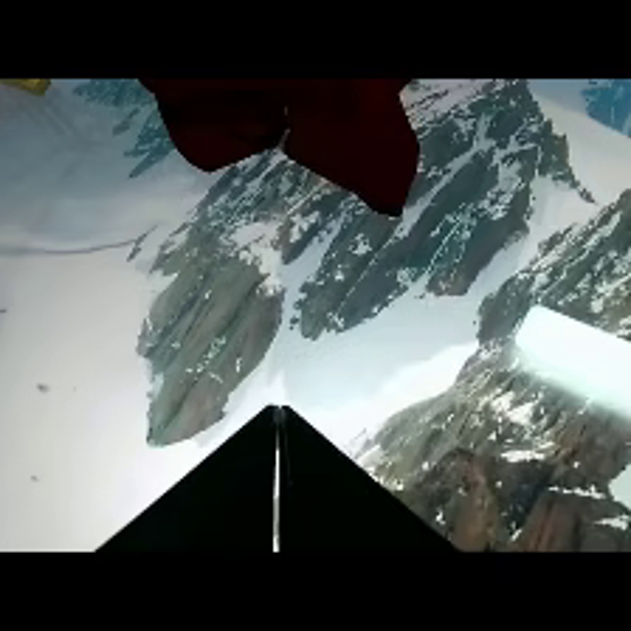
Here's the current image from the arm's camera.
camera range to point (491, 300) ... 483 mm
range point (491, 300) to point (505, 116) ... 168 mm
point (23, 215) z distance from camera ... 644 mm
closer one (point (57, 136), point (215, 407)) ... point (215, 407)
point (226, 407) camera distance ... 509 mm
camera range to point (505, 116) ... 537 mm
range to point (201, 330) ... 540 mm
